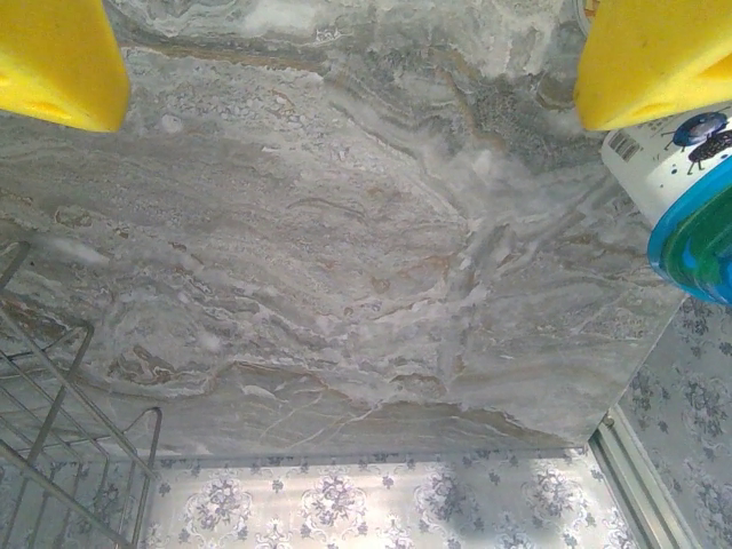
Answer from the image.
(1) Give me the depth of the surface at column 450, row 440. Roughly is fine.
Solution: It's roughly 18 inches from the lens.
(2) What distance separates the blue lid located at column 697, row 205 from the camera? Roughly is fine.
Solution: About 7 inches from the camera.
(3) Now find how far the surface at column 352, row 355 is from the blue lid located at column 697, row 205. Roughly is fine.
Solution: Somewhere around 10 inches.
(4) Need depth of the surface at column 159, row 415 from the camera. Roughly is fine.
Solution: Somewhere near 15 inches.
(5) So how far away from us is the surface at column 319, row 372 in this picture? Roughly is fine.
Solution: Roughly 15 inches from the viewpoint.
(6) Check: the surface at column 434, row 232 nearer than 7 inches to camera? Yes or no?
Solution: no
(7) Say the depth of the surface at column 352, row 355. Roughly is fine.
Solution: Estimated at 14 inches.
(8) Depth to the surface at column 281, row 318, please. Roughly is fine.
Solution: The depth is 13 inches.
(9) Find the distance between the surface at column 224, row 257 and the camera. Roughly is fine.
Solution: It's roughly 12 inches from the lens.
